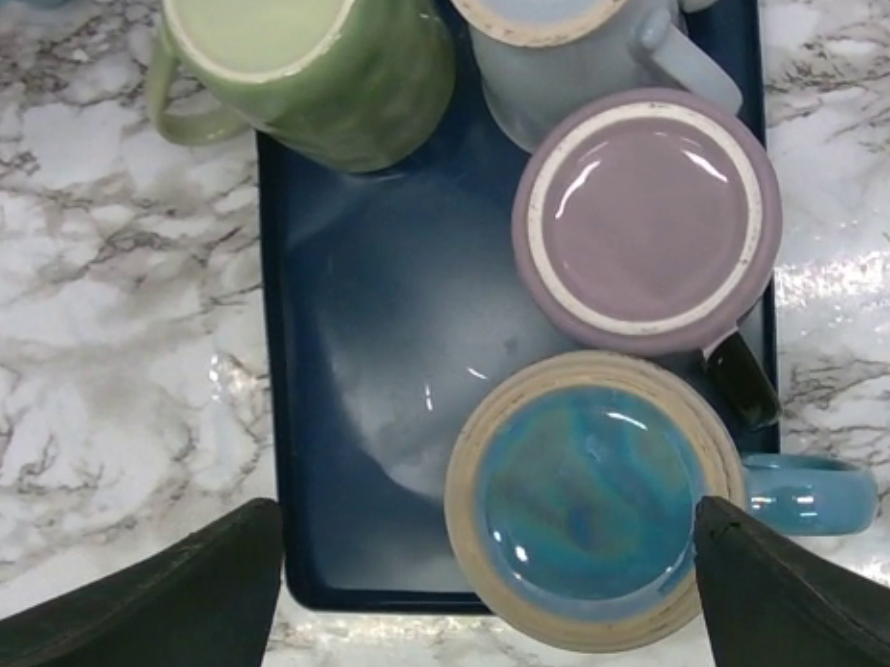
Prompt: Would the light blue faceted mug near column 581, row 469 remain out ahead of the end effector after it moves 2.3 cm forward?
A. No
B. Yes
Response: B

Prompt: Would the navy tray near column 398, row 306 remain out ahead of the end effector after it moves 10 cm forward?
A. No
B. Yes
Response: B

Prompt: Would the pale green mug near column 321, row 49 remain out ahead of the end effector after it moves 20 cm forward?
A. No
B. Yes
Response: A

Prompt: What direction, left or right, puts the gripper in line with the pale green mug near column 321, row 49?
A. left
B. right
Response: A

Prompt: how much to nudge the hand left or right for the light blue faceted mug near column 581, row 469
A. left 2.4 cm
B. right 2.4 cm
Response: B

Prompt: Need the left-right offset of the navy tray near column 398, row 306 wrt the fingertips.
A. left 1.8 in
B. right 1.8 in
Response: A

